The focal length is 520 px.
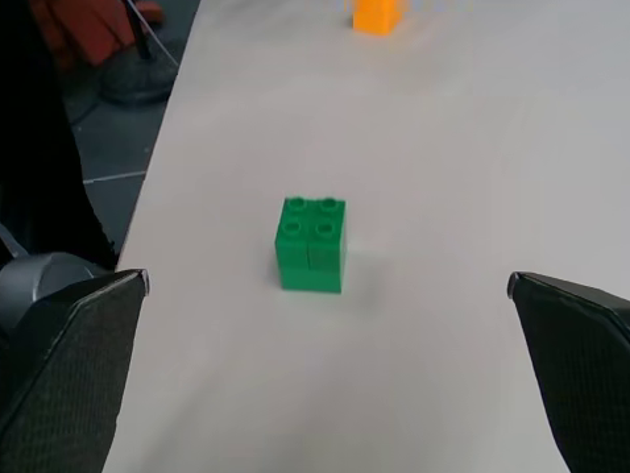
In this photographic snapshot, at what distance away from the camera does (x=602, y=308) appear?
7.5 cm

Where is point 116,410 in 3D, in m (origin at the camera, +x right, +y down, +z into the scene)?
(-0.033, 0.029, 0.084)

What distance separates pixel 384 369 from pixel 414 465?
0.043 m

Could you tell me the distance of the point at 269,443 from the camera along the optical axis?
0.675 feet

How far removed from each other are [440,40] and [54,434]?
1.402 ft

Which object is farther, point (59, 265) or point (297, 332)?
point (59, 265)

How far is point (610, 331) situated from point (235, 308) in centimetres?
19.7

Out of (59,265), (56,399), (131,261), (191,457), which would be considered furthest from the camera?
(59,265)

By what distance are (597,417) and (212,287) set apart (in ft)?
0.682

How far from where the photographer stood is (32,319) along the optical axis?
0.224ft

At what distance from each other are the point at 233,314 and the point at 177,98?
208 mm

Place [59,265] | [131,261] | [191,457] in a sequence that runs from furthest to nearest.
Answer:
1. [59,265]
2. [131,261]
3. [191,457]

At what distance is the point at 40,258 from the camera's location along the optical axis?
0.408 metres

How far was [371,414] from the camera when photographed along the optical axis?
212 mm

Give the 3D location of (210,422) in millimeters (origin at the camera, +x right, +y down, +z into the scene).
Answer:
(-44, 77, 213)

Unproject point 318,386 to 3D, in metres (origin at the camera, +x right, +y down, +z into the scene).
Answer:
(0.001, 0.065, 0.222)

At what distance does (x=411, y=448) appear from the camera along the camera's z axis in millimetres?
200

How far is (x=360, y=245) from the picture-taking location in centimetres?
27.5

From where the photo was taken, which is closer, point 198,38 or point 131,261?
point 131,261

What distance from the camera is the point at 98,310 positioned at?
7.7 cm

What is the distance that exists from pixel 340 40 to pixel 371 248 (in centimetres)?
22.7

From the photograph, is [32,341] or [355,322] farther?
[355,322]

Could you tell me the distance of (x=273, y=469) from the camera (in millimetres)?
198
